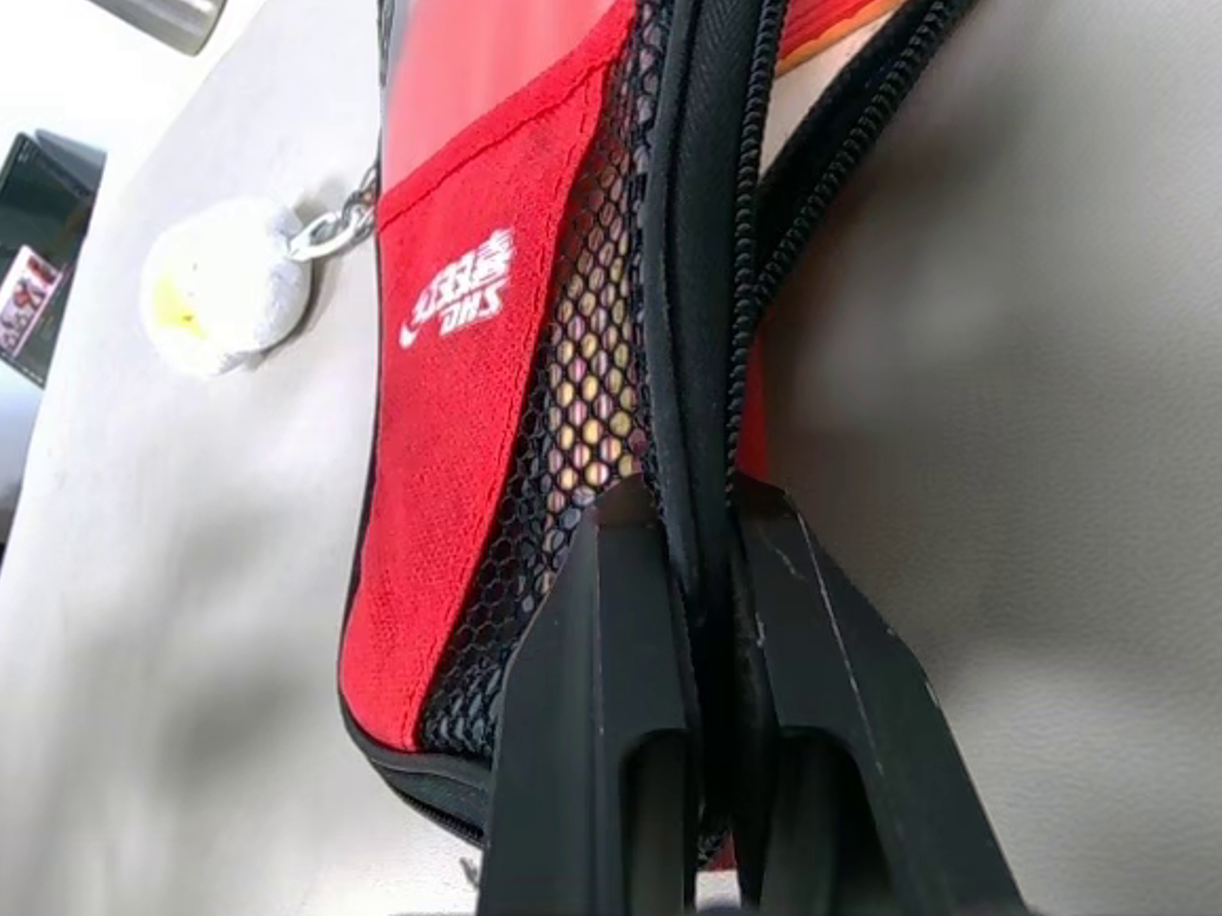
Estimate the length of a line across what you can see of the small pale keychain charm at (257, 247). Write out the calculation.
True size ≈ 4.7 cm
Edge pixels: (236, 201), (294, 328)
Size in pixels = √((294 − 236)² + (328 − 201)²) = 140 px
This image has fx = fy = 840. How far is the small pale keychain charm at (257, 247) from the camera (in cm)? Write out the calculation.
Depth = focal length × true size / size in pixels = 840 × 4.7 / 140 = 28.2 cm
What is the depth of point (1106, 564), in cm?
10.1
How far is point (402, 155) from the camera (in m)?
0.192
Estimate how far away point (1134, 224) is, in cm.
10.8
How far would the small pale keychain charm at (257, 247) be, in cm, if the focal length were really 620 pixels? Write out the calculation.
Depth = focal length × true size / size in pixels = 620 × 4.7 / 140 = 20.8 cm
